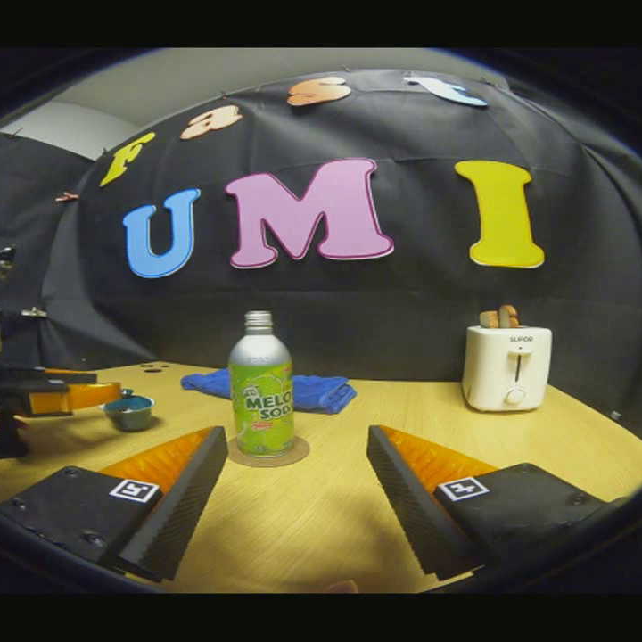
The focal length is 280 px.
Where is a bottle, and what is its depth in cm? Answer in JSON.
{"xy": [260, 355], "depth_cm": 26.4}
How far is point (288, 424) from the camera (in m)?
0.284
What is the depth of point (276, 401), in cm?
27.0
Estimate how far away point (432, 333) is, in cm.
52.8
